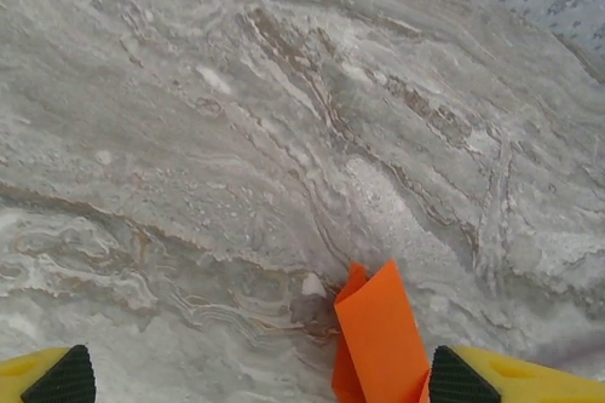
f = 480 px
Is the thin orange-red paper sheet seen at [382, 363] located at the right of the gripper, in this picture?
Yes
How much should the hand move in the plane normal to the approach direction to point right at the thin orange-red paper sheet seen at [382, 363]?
89 mm to the right, 187 mm down
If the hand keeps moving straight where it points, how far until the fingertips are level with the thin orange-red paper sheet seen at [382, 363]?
~189 mm
